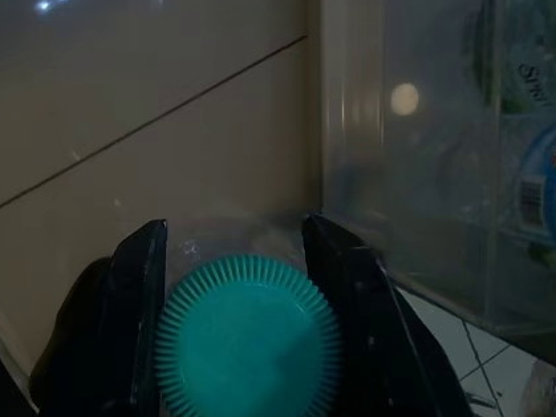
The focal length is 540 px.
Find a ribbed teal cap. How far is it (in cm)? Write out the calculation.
Location: (248, 353)
Edge pixels: (157, 348), (339, 357)
Apparent size = √((339 − 157)² + (357 − 348)²) = 182 px
True size ≈ 2.7 cm
Distance = focal length × true size / apparent size = 540 × 2.7 / 182 = 8.0 cm
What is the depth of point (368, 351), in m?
0.075
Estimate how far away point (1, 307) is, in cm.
66.5
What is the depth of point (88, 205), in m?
0.669
